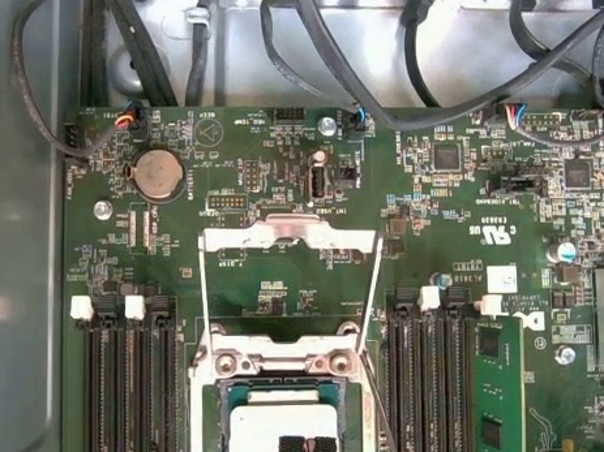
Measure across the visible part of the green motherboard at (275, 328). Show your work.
Real size: about 22.7 cm
Edges: (64, 322), (602, 338)
Apparent size = sqrt((602 - 64)^2 + (338 - 322)^2) = 538 px
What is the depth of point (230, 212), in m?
0.218
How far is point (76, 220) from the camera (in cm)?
21.5
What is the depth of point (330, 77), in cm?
23.6
